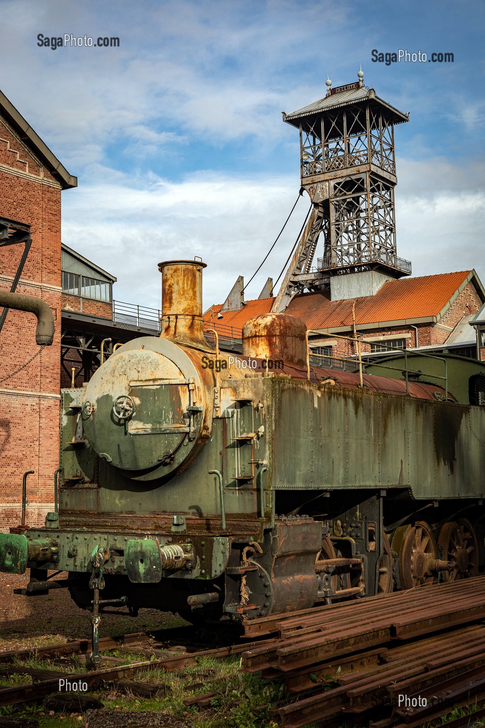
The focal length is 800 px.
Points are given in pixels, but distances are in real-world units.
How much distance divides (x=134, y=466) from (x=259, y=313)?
3886 cm

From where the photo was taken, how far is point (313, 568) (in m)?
7.79

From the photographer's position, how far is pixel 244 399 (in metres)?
7.62

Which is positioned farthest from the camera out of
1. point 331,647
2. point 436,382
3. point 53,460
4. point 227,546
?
point 53,460

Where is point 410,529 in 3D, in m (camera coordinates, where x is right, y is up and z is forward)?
(2.15, -2.11, 10.20)

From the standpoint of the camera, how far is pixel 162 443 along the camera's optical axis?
25.4 feet

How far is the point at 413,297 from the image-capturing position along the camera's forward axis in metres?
40.5

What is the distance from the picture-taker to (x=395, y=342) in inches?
1518

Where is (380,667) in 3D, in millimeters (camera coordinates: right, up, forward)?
(1007, -2210, 5809)

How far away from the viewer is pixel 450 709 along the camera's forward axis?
5.38 metres

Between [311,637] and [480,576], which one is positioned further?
[480,576]

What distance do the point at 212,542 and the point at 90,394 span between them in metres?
2.22

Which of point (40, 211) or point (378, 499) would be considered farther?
point (40, 211)

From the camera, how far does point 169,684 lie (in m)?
6.44

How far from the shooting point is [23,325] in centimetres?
2100

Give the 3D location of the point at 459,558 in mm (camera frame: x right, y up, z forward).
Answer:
(3014, -2701, 11062)

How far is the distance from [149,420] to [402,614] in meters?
2.96

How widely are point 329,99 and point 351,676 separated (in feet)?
153

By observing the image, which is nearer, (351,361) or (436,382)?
(351,361)

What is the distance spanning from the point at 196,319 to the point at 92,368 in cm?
2059

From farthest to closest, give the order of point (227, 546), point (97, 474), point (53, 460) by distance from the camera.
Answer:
point (53, 460) → point (97, 474) → point (227, 546)

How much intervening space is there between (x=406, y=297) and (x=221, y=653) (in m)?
34.7

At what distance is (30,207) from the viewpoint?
2203cm
